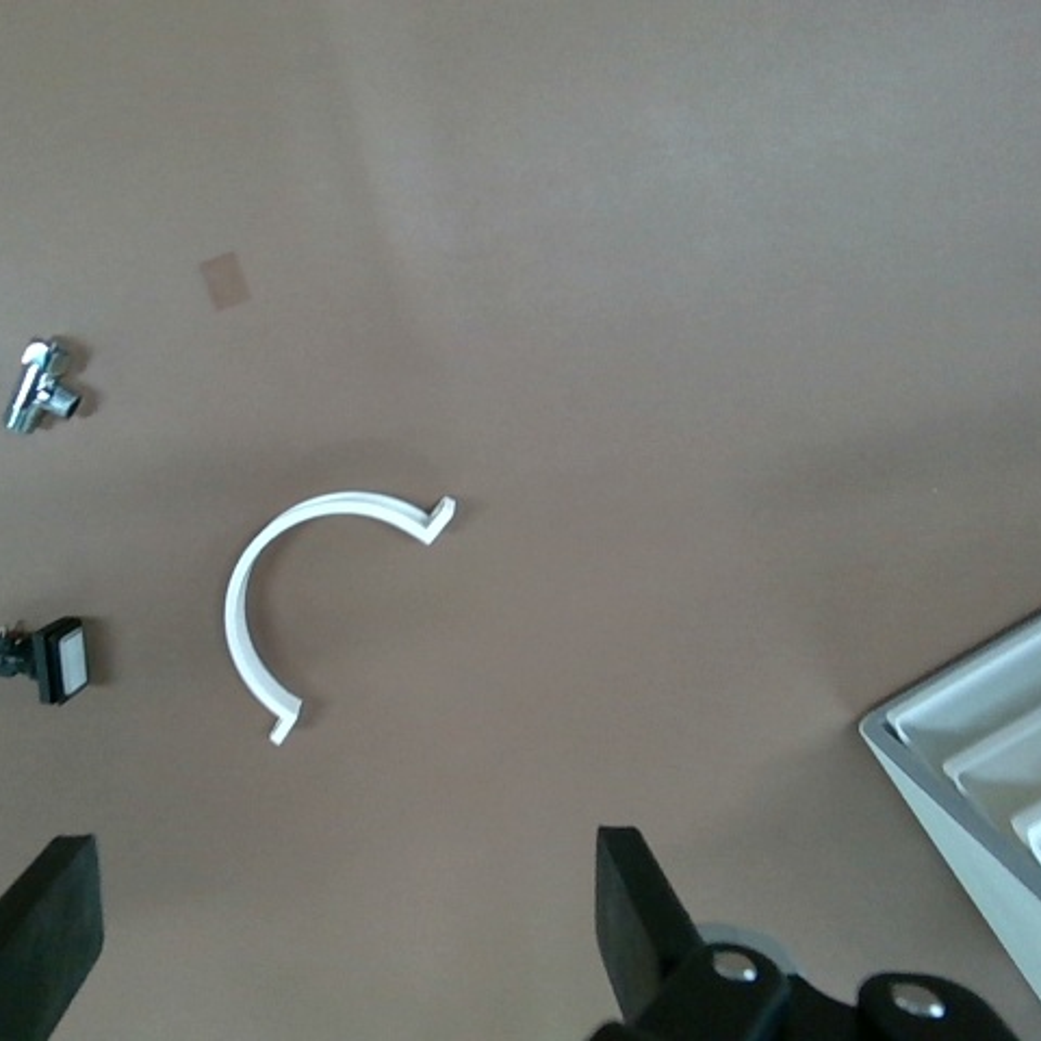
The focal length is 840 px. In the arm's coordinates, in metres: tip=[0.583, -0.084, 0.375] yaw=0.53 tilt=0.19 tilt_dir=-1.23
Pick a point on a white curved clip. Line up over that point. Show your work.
White curved clip: pixel (391, 510)
Going straight down, the gripper lands at: (410, 467)
Error right in the image ≈ -0.011 m
Error up in the image ≈ -0.023 m
Image right, in the arm's axes = (cos(yaw), sin(yaw)) = (cos(0.53), sin(0.53)) = (0.863, 0.506)
Image up, in the arm's axes = (-sin(yaw), cos(yaw)) = (-0.506, 0.863)
Move = error right × image right + error up × image up = -0.011 × (0.863, 0.506) + (-0.023) × (-0.506, 0.863) = (0.002, -0.025) m
Goal = tip + move = (0.583, -0.084) + (0.002, -0.025) = (0.585, -0.109) m
Distance to move = √(0.002² + (-0.025)²) = 0.025 m
Lined up before moving (within 0.02 m)? 0.025 ≥ 0.02, so no
